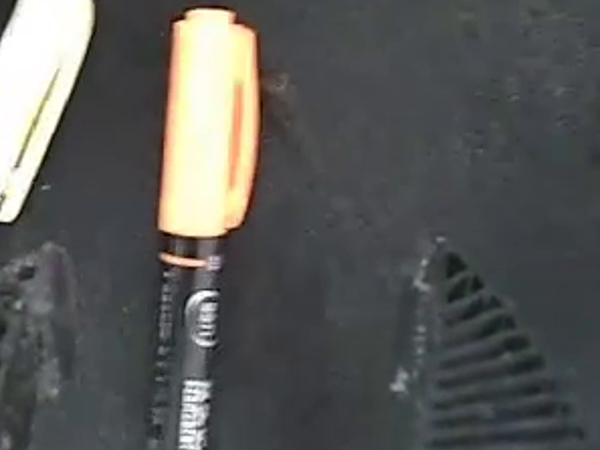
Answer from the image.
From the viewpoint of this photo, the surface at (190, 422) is 6.9 in away.
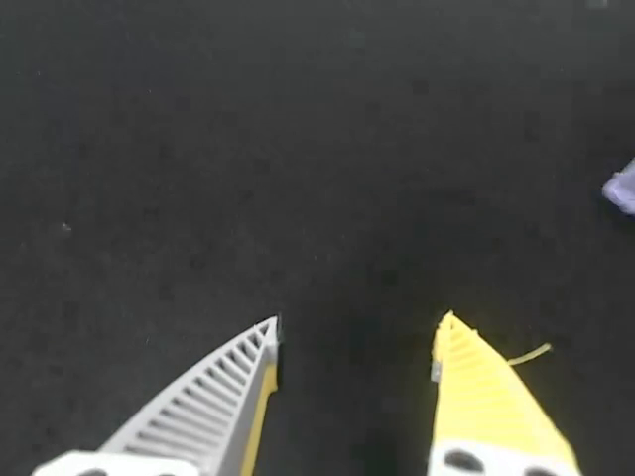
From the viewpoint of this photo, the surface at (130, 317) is 8.2 in away.
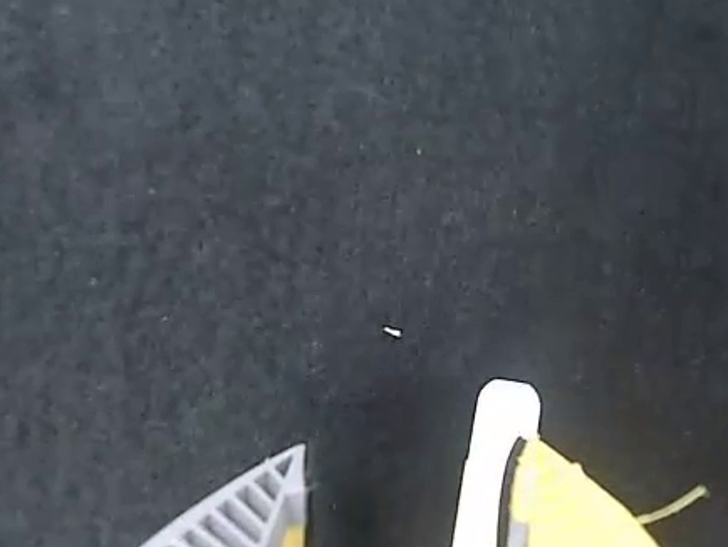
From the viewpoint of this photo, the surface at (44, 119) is 7.2 in away.
